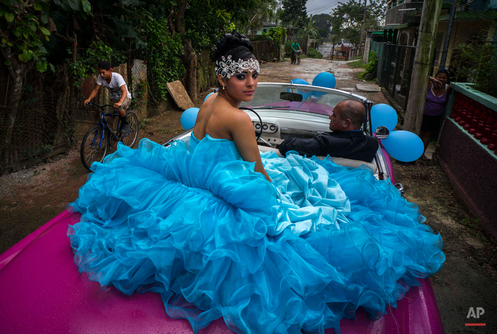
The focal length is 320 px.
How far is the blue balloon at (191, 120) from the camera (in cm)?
434.8
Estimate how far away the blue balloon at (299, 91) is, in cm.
376.2
